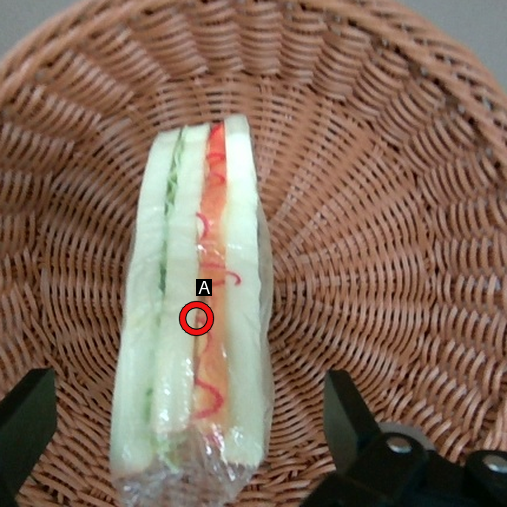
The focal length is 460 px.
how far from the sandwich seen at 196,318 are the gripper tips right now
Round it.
2 cm
